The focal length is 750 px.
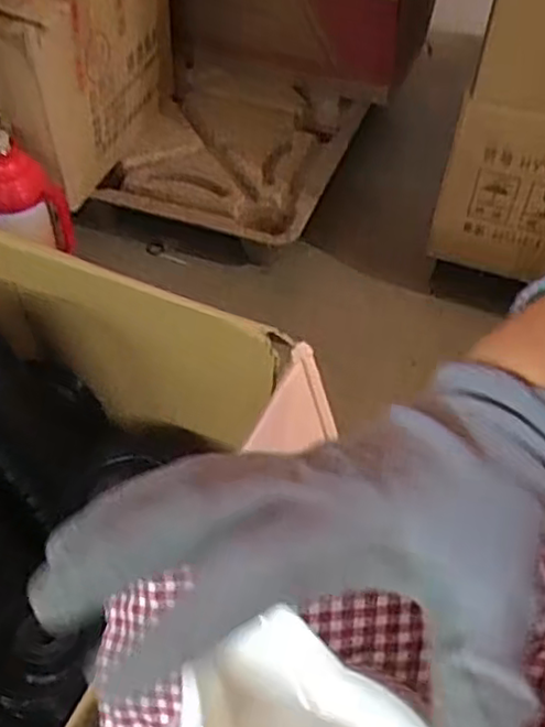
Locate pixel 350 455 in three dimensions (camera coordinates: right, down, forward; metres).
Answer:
(0.025, 0.030, 0.241)

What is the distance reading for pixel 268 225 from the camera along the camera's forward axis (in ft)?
5.93

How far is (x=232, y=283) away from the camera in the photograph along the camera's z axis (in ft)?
6.26

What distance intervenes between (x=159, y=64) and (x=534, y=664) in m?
1.92

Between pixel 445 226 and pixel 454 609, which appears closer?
pixel 454 609

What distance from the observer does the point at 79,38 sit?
62.02 inches

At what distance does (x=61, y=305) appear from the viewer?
2.697 feet

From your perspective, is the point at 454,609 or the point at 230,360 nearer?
the point at 454,609

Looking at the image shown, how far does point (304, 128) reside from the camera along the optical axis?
225.0 cm

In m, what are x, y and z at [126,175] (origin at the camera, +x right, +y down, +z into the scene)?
(-0.361, -0.454, 1.883)

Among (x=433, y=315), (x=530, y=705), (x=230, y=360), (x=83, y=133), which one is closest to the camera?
(x=530, y=705)

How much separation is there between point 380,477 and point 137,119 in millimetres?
1873

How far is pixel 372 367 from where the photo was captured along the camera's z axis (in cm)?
201.1

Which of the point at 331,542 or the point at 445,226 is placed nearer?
the point at 331,542

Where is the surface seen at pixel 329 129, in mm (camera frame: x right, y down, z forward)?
(163, -674, 2307)

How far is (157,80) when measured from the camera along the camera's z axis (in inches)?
79.22

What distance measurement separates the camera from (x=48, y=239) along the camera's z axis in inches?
60.17

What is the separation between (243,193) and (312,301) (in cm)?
31.5

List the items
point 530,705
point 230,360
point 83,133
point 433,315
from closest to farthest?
point 530,705 < point 230,360 < point 83,133 < point 433,315

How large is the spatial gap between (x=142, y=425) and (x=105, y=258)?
3.360 feet

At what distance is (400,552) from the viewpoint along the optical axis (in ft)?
0.70

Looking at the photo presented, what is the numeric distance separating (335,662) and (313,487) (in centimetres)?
6.1

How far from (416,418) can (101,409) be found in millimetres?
732
